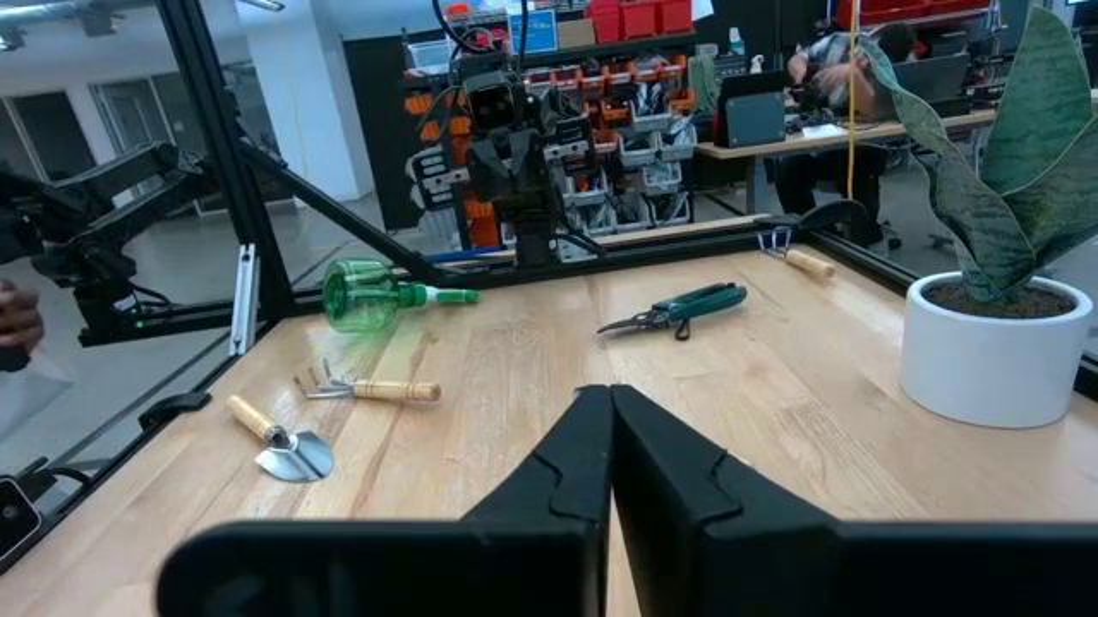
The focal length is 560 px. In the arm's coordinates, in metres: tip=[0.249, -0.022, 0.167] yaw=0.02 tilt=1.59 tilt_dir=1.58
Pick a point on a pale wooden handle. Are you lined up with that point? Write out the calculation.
Pale wooden handle: at (395, 391)
Where the gripper would land if it went straight down: below the picture
Error right in the picture ~ -0.173 m
Error up in the picture ~ 0.348 m
Picture right, in the arm's axes = (cos(yaw), sin(yaw)) = (cos(0.02), sin(0.02)) = (1.000, 0.020)
Picture up, in the arm's axes = (-sin(yaw), cos(yaw)) = (-0.020, 1.000)
Move = error right * picture right + error up * picture up = -0.173 * (1.000, 0.020) + 0.348 * (-0.020, 1.000) = (-0.180, 0.345) m
Goal = tip + move = (0.249, -0.022) + (-0.180, 0.345) = (0.069, 0.323) m
Distance to move = sqrt((-0.180)**2 + 0.345**2) = 0.389 m
Lined up (within 0.02 m)? 0.389 >= 0.02, so no
